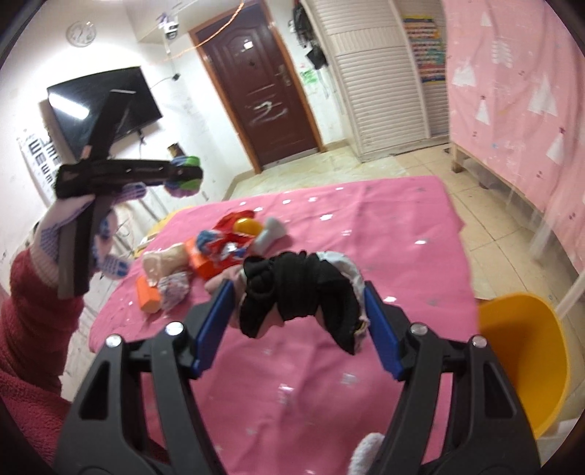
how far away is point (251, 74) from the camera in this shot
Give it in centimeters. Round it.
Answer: 204
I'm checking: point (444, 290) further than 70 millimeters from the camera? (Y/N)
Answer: Y
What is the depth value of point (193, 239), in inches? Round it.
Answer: 13
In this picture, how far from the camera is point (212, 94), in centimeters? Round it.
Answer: 212
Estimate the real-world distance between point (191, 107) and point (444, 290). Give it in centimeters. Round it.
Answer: 273
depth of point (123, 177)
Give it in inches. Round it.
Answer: 6
